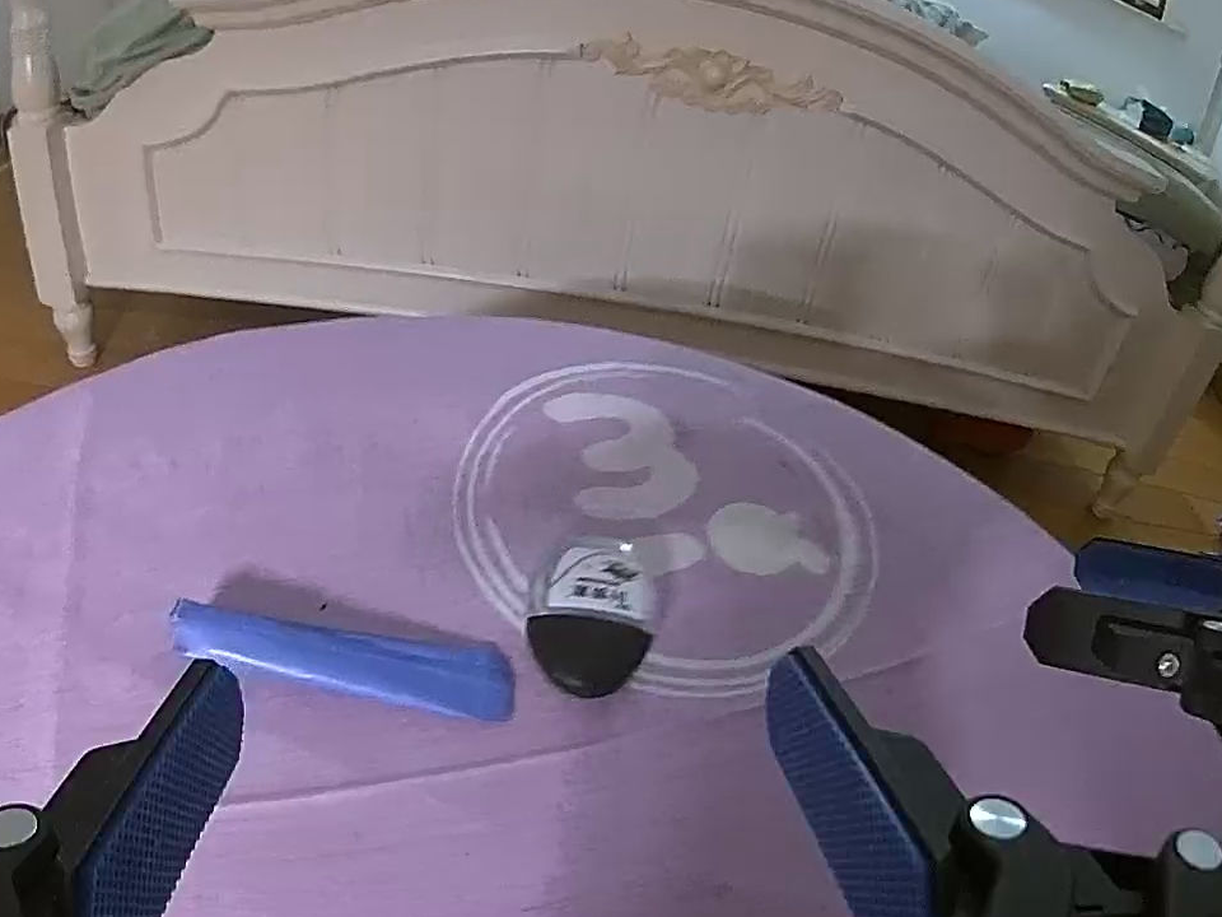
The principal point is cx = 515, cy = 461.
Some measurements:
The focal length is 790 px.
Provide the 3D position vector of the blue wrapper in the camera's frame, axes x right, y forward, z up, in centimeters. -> [-4.3, 20.5, -5.5]
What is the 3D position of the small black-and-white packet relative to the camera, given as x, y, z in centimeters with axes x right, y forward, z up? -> [2.6, 22.0, -4.6]
